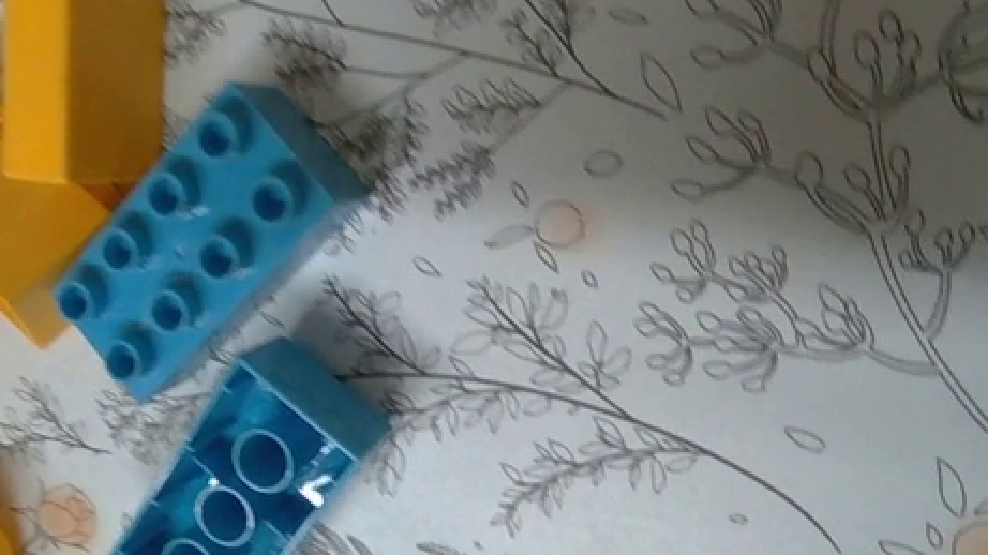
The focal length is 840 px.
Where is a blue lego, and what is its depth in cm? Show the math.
Position in the image: (283, 433)
Opposite edges: (183, 452), (299, 541)
Apparent span = sqrt((299 - 183)^2 + (541 - 452)^2) = 146 px
Physical span ≈ 3.1 cm
Distance from the camera = focal length * physical span / apparent span = 840 * 3.1 / 146 = 17.8 cm
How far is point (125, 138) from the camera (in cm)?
17.3
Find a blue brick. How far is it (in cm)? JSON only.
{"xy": [249, 191], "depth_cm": 15.4}
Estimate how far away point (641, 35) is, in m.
0.149
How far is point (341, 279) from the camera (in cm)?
17.7
